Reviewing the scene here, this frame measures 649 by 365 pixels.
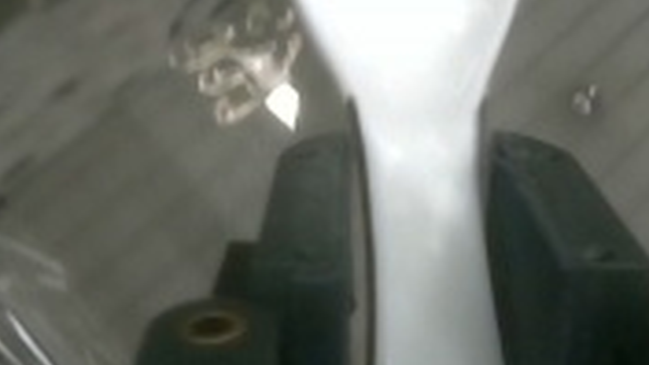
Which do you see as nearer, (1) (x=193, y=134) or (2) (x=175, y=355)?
(2) (x=175, y=355)

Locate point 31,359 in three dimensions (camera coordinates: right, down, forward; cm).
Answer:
(-6.2, 3.8, 17.5)

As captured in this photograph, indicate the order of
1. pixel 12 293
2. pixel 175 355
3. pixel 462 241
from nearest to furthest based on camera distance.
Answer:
pixel 175 355 < pixel 462 241 < pixel 12 293

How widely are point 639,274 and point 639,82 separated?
0.136 m

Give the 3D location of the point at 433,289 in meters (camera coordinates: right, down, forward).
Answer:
(0.011, 0.011, 0.084)

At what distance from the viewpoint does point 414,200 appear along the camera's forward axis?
0.275 ft

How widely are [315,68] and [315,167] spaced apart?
0.345 feet

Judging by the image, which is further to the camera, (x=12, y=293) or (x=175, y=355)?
(x=12, y=293)

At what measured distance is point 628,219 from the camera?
184 millimetres

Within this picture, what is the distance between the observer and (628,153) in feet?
0.615

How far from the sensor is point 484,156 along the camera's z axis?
0.085 m

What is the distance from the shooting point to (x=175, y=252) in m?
0.181

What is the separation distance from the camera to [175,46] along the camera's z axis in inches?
7.48

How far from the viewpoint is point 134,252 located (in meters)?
0.181

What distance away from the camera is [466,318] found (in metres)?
0.083

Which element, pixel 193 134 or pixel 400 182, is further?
pixel 193 134

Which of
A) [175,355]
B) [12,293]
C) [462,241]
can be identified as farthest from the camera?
[12,293]

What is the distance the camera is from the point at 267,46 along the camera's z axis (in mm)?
192

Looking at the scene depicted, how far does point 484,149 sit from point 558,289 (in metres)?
0.020

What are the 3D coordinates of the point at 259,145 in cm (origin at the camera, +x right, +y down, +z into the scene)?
(-1.5, -0.9, 18.7)

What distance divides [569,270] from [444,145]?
0.021m
